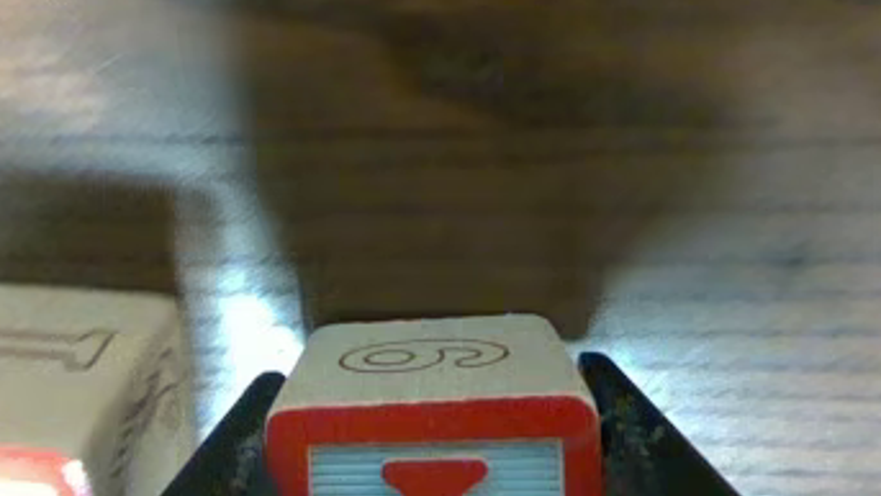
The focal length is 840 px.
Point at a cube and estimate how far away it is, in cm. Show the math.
Pixel: (435, 458)
Edges: (271, 469), (600, 456)
Span in the image = sqrt((600 - 271)**2 + (469 - 456)**2) = 329 px
Actual span ~ 3.0 cm
Distance from the camera = focal length * actual span / span in the image = 840 * 3.0 / 329 = 7.7 cm
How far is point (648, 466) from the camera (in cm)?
6.9
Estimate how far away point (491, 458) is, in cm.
7.4
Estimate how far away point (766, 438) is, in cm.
10.7
